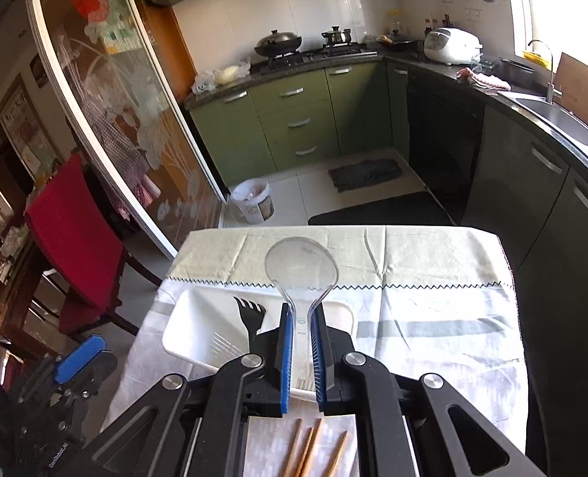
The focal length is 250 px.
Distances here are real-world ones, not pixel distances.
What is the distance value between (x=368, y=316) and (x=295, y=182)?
1.559m

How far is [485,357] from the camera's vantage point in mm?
221

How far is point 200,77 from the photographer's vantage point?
1399mm

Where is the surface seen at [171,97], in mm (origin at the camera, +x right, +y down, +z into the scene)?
(-704, -818, 1167)

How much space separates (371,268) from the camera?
35.8 centimetres

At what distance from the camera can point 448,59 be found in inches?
32.78

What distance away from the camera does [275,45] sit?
1.224m

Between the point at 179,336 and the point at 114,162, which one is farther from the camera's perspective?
the point at 114,162

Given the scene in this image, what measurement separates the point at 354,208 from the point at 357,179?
0.875ft

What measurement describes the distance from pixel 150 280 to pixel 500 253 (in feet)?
5.086

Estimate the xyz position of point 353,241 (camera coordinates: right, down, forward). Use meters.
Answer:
(0.096, 0.005, 0.399)

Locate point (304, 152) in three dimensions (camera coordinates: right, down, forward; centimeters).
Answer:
(7.4, -59.7, 168.6)

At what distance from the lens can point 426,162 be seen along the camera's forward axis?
48.91 inches

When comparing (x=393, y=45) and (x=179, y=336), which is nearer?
(x=179, y=336)

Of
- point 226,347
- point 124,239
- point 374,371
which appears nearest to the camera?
point 374,371

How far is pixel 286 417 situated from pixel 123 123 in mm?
1084

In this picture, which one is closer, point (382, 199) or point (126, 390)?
point (126, 390)

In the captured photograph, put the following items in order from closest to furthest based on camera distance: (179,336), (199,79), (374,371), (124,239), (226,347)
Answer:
1. (374,371)
2. (179,336)
3. (226,347)
4. (199,79)
5. (124,239)

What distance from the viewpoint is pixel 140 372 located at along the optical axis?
0.324 metres

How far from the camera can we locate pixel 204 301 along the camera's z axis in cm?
20.9

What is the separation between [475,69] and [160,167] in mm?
1600

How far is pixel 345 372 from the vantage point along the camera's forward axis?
0.074 m

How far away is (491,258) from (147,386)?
58.8 cm
